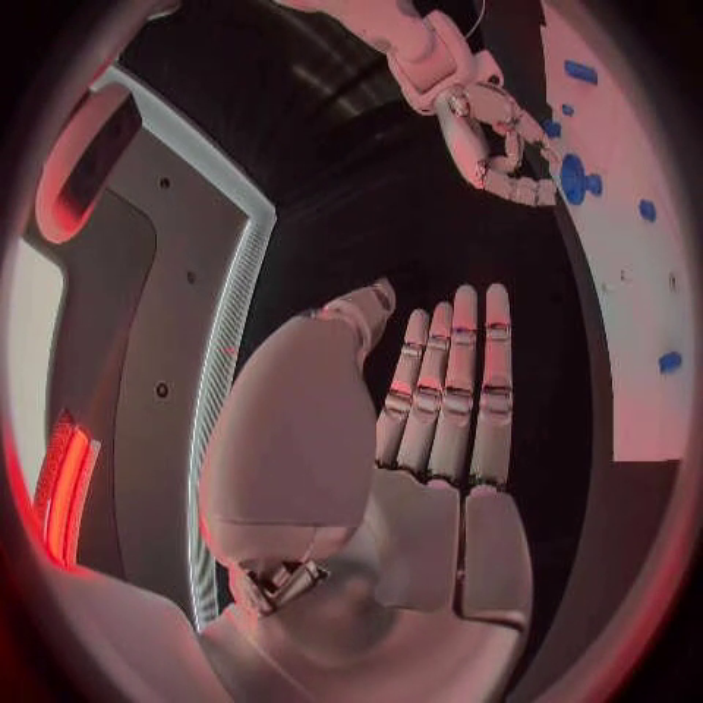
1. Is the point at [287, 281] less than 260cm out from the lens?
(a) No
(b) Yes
(b) Yes
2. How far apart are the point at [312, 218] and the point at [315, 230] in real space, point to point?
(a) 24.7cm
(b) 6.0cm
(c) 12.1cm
(c) 12.1cm
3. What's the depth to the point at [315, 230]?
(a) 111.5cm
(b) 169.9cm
(a) 111.5cm
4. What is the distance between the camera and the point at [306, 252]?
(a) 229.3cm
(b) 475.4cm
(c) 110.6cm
(c) 110.6cm
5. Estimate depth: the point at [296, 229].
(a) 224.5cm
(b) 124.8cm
(b) 124.8cm
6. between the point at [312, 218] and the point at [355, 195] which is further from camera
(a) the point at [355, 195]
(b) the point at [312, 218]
(b) the point at [312, 218]
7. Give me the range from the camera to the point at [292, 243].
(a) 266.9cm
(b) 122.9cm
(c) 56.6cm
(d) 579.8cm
(b) 122.9cm
